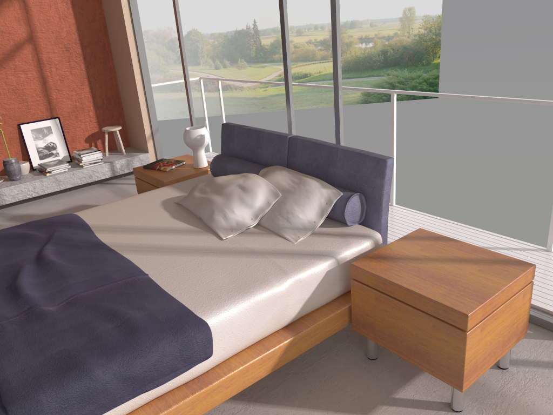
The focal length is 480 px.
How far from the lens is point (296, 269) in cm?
232

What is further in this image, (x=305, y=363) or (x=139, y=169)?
(x=139, y=169)

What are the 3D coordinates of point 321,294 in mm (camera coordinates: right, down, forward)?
(226, 434, 2398)

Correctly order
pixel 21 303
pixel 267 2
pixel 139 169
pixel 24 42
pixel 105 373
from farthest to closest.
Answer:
pixel 267 2 → pixel 24 42 → pixel 139 169 → pixel 21 303 → pixel 105 373

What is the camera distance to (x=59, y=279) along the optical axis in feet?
7.69

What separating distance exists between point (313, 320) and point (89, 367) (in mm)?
1074

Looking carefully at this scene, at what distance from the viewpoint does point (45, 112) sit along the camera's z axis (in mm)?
5685

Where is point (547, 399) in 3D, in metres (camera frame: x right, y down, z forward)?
(1.23, 0.87, 2.17)

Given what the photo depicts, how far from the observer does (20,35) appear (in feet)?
17.5

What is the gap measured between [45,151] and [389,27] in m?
18.9

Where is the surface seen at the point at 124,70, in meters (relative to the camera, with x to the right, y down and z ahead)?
(-1.86, -1.68, 5.86)

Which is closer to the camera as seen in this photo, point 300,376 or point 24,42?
point 300,376

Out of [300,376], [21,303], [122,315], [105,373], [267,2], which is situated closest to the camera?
[105,373]

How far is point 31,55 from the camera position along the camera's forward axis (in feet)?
17.9

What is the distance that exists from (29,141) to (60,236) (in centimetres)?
333

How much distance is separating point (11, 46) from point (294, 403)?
508 cm

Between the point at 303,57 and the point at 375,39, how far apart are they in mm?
3291

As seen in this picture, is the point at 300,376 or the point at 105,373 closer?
the point at 105,373

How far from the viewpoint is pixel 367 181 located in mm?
2744

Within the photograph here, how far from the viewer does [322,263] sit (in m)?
2.38

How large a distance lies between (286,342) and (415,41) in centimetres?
2174

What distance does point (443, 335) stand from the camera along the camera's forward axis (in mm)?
2001

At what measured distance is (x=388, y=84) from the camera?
2215 centimetres
